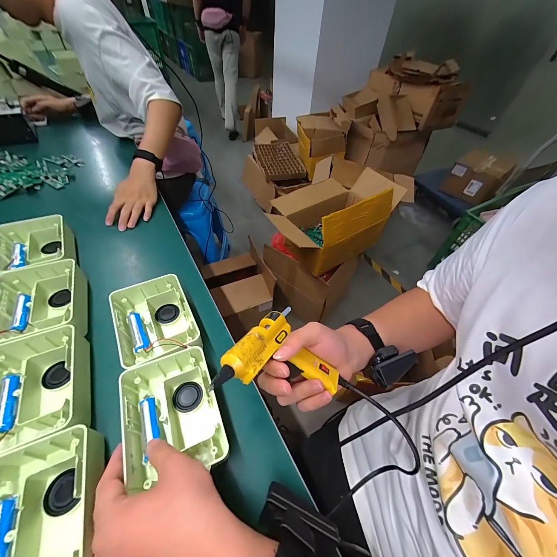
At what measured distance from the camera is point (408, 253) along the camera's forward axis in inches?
65.20

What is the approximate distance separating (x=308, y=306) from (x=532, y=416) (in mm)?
920

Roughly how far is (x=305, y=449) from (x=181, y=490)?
0.825 ft

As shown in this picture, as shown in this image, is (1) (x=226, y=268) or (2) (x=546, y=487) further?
(1) (x=226, y=268)

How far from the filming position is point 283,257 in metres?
1.029

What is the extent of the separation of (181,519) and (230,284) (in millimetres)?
845

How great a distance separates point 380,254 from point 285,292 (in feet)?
2.790

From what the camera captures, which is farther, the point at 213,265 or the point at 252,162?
the point at 252,162

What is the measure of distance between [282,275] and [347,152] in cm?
89.2

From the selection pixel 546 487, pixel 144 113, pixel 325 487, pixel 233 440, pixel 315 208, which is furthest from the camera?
pixel 315 208

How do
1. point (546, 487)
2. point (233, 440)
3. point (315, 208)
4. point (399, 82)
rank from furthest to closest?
point (399, 82) > point (315, 208) > point (233, 440) > point (546, 487)

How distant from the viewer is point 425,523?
281 millimetres

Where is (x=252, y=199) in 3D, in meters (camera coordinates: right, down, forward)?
(-0.192, -0.579, 1.763)

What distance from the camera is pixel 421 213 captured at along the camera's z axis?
5.970ft

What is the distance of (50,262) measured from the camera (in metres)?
0.414

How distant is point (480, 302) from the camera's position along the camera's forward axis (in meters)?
0.264

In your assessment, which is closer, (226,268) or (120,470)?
(120,470)

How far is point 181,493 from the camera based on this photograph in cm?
20.3

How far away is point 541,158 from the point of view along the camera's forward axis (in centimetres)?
144.8

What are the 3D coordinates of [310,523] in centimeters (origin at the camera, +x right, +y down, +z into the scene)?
(2.9, 22.0, 21.6)

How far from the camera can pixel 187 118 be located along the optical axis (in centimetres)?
156.3

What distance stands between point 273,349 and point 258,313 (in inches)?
30.05

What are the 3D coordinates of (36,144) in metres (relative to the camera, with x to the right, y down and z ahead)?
(-0.775, -0.430, 0.770)
